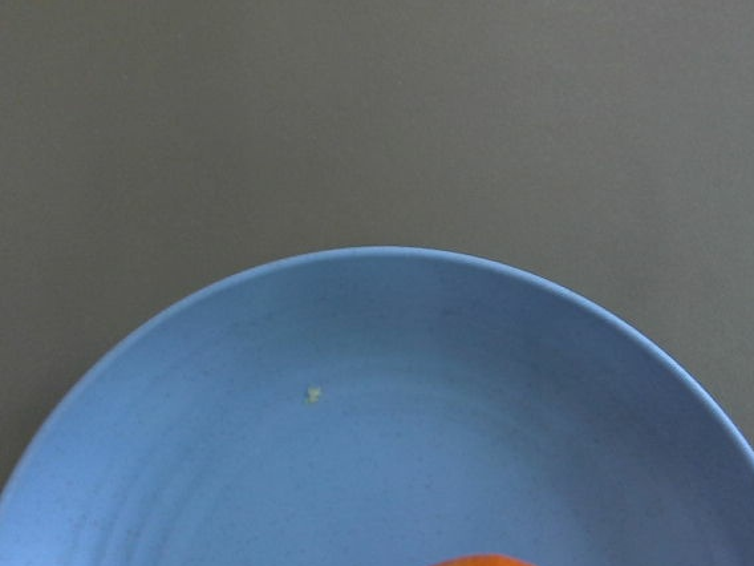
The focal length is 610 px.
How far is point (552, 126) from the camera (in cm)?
20.6
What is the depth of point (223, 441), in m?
0.19
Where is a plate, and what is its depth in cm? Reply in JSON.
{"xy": [343, 420], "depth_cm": 19.3}
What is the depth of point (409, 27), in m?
0.21
